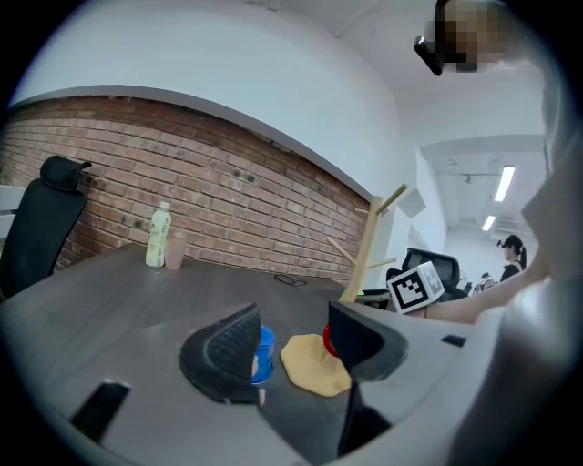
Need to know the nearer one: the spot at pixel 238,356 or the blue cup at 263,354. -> the spot at pixel 238,356
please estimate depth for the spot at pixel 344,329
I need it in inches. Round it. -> 3 inches
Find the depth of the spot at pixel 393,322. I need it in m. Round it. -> 0.06 meters
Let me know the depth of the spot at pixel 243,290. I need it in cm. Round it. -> 44 centimeters
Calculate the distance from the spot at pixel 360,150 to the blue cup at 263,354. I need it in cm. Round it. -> 109 centimeters
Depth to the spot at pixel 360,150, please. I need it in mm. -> 789 millimeters
